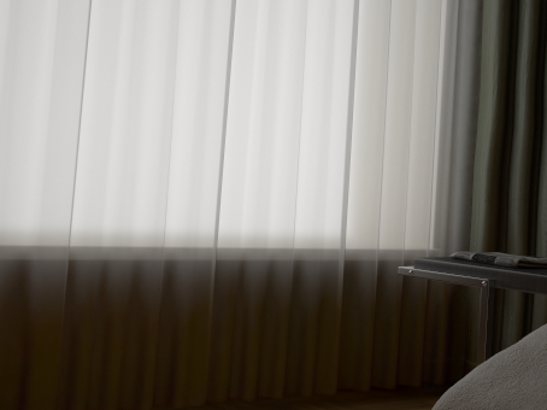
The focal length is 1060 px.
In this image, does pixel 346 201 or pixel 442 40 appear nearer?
pixel 346 201

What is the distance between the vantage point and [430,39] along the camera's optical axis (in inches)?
138

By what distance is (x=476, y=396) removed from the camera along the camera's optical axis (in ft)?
6.02

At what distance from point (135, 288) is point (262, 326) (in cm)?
43

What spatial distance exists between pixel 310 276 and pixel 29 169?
0.94 meters

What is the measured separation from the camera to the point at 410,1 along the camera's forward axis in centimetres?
342

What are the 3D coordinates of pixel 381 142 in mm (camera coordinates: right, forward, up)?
(343, 3372, 198)

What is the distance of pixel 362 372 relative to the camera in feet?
11.2

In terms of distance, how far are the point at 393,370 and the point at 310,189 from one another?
66cm

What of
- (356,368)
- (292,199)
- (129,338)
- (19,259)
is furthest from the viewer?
(356,368)

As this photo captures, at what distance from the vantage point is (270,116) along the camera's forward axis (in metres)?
3.14

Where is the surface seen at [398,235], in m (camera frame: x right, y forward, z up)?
(0.40, 3.45, -0.10)

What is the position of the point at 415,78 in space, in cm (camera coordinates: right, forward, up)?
(47, 349, 42)

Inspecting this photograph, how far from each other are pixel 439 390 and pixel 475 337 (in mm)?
247

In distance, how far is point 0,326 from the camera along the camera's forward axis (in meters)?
2.74

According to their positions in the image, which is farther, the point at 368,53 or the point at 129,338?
the point at 368,53

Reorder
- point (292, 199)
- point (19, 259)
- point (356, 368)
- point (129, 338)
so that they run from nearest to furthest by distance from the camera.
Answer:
point (19, 259), point (129, 338), point (292, 199), point (356, 368)

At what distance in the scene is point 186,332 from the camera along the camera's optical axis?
3.01 m

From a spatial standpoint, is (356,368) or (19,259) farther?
(356,368)

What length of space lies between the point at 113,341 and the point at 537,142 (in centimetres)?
159

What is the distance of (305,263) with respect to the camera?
3281mm

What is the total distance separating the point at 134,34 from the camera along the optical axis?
2.88 metres

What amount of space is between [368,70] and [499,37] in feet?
1.61
